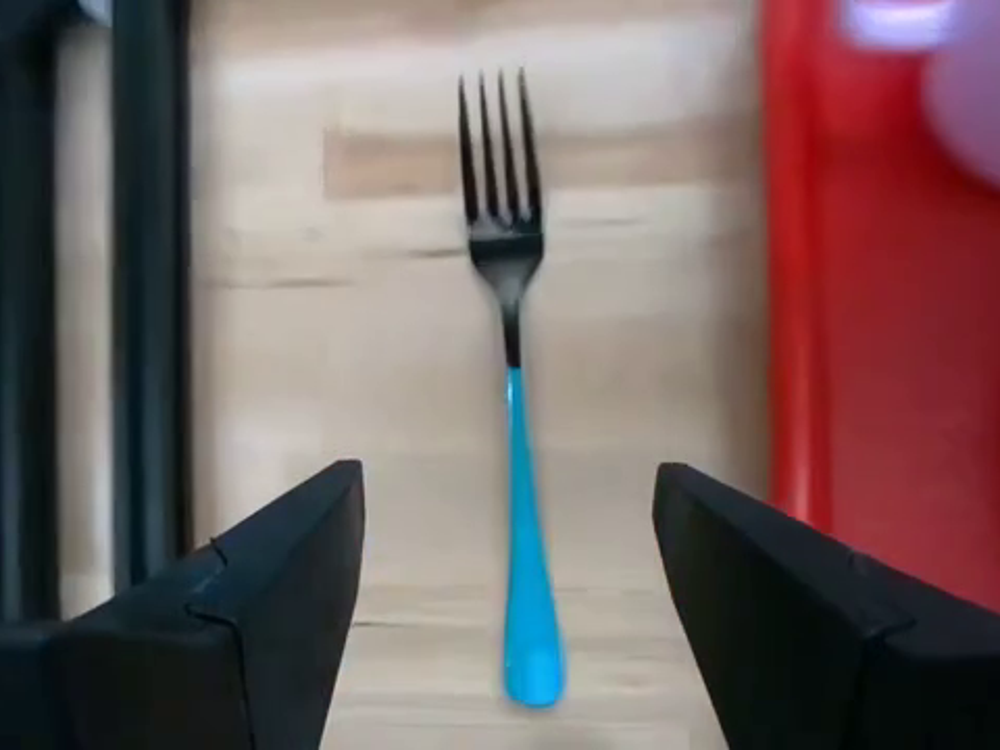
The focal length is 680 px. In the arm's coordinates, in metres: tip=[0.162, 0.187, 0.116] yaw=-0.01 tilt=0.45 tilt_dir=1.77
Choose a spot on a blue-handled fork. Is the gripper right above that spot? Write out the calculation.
Blue-handled fork: at (511, 376)
Spot straight below the gripper: (527, 469)
Gap right in the picture ~ -0.004 m
Gap up in the picture ~ 0.032 m
Picture right, in the arm's axes = (cos(yaw), sin(yaw)) = (cos(-0.01), sin(-0.01)) = (1.000, -0.010)
Picture up, in the arm's axes = (-sin(yaw), cos(yaw)) = (0.010, 1.000)
Move = gap right * picture right + gap up * picture up = -0.004 * (1.000, -0.010) + 0.032 * (0.010, 1.000) = (-0.004, 0.032) m
New position = tip + move = (0.162, 0.187) + (-0.004, 0.032) = (0.158, 0.219) m
Length of the move = sqrt((-0.004)**2 + 0.032**2) = 0.032 m
Lined up (within 0.02 m)? 0.032 >= 0.02, so no
